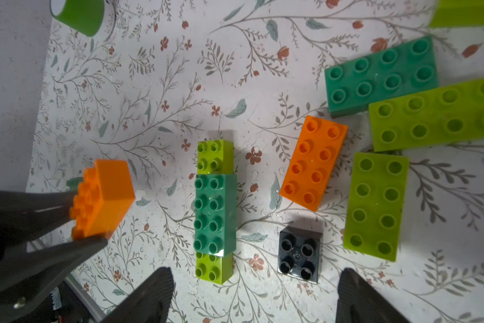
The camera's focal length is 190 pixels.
If this picture were rotated 180 degrees, would the black square brick at [299, 259] end up to the left or right of the dark green brick at [215, 210]? Return JSON. -> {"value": "left"}
If the black square brick at [299, 259] and the dark green brick at [215, 210] were packed in a box in reverse order from how the photo shows them, which side would the dark green brick at [215, 210] be on, left or right? Return JSON. -> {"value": "right"}
With y measured upward from the image's bottom edge, is the y of the black square brick at [299, 259] greater than the y of the dark green brick at [215, 210]? Return JSON. -> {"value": "no"}
